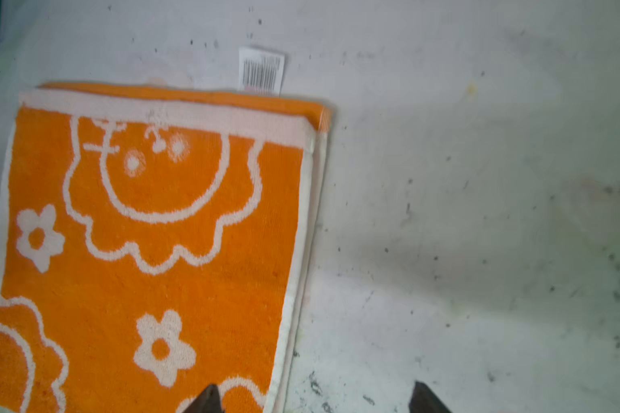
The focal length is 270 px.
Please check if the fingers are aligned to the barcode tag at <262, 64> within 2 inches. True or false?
false
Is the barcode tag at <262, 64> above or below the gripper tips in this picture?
above
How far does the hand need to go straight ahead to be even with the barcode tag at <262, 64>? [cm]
14.5 centimetres
